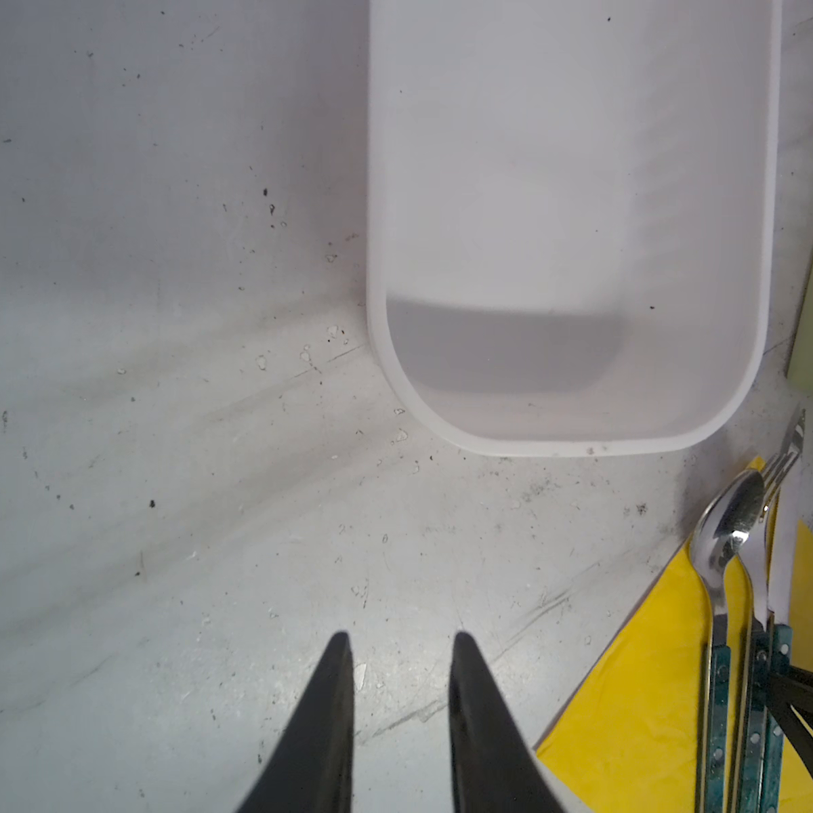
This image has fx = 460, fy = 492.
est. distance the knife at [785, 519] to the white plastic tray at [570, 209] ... 9 inches.
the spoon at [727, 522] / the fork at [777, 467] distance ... 3 inches.
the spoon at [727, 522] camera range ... 10 inches.
